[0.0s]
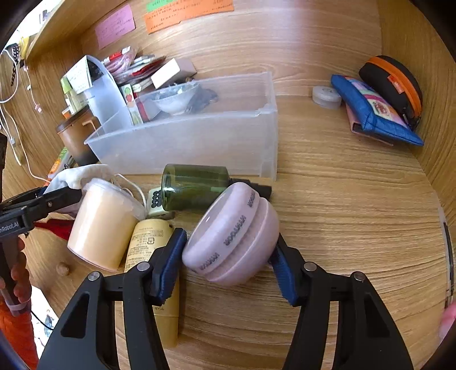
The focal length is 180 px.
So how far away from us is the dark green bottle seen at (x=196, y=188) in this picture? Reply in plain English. In camera coordinates, the dark green bottle seen at (x=196, y=188) has a depth of 5.1 in.
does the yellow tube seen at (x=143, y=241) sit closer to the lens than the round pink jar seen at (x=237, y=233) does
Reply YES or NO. NO
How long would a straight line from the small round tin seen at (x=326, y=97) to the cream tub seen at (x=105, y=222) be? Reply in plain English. Measured in 3D, the distance from the small round tin seen at (x=326, y=97) to the cream tub seen at (x=105, y=222) is 15.0 in.
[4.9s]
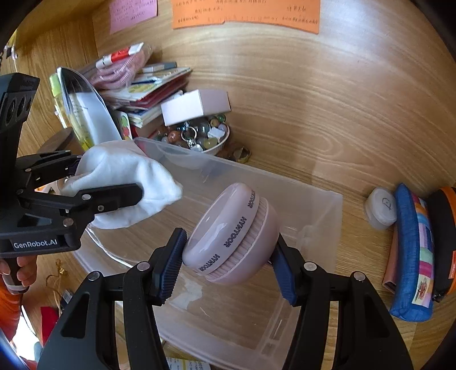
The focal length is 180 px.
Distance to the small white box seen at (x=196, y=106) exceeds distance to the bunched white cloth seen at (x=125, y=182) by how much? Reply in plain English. Relative to the bunched white cloth seen at (x=125, y=182), the small white box seen at (x=196, y=106) is further back by 2.8 in.
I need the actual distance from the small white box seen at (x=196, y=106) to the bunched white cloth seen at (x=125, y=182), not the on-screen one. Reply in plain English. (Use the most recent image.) The 3D distance between the small white box seen at (x=196, y=106) and the bunched white cloth seen at (x=125, y=182) comes to 5.0 in.
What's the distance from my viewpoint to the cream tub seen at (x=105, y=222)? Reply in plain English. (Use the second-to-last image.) Looking through the camera, the cream tub seen at (x=105, y=222) is about 4.5 in away.
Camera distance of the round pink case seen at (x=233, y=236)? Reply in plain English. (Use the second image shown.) From the look of it, the round pink case seen at (x=233, y=236) is 3.1 in from the camera.
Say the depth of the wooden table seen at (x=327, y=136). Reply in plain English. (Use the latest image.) The camera sees the wooden table seen at (x=327, y=136) at a depth of 8.3 in.
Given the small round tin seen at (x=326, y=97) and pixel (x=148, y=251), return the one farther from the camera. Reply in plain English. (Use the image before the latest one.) Comparing how far the small round tin seen at (x=326, y=97) and pixel (x=148, y=251) are from the camera, the farther is the small round tin seen at (x=326, y=97).
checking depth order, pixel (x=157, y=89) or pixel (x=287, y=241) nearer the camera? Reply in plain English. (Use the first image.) Of pixel (x=157, y=89) and pixel (x=287, y=241), the camera is closer to pixel (x=287, y=241).
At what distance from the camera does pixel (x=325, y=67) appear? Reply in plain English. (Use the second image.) Pixel (x=325, y=67) sits 5.8 in from the camera.
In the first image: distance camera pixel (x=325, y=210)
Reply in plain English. From where the picture was taken, pixel (x=325, y=210) is about 5.6 in away.
